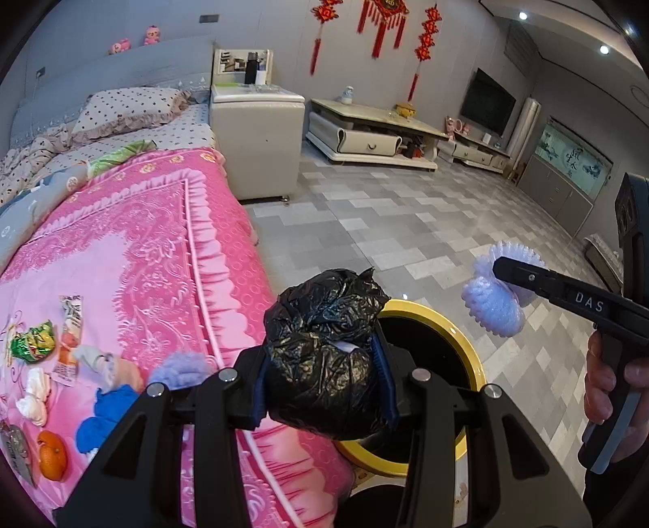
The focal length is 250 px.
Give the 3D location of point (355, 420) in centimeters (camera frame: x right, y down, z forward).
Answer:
(1.1, 5.8, 8.0)

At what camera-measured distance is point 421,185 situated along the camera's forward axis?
2022 millimetres

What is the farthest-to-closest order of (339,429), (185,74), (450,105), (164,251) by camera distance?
(450,105) > (185,74) > (164,251) > (339,429)

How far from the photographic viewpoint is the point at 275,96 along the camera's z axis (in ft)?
3.23

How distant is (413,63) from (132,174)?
295.3cm

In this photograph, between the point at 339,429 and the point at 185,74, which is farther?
the point at 185,74

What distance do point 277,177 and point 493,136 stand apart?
4.18 m

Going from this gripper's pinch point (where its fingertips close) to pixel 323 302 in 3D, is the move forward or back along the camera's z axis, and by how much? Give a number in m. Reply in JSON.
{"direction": "back", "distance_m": 0.025}

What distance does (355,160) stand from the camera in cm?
190.8

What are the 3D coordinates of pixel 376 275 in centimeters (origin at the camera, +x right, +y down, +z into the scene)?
(22.6, 5.4, 110.3)

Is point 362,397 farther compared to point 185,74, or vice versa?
point 185,74

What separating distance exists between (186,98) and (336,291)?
6.075 feet

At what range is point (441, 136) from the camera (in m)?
2.08

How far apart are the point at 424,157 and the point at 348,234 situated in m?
1.74

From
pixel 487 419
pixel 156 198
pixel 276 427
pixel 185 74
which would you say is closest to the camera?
pixel 487 419

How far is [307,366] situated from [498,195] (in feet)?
11.44

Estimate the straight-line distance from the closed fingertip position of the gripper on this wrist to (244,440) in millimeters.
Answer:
143

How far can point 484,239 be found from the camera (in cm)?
158.9

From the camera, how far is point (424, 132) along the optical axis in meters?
1.96

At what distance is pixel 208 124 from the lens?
0.93 meters

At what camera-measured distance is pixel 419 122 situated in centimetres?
226.0

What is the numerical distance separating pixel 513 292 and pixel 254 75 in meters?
1.89

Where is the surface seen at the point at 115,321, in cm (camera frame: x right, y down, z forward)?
(-26.4, 7.3, 22.4)

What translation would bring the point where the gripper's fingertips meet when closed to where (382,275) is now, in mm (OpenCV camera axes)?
(258, 18, 979)

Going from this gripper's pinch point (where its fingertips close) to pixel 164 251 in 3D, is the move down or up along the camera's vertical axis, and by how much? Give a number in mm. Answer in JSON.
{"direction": "up", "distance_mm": 53}

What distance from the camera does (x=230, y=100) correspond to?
0.89 metres

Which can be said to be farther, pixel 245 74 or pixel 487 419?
pixel 245 74
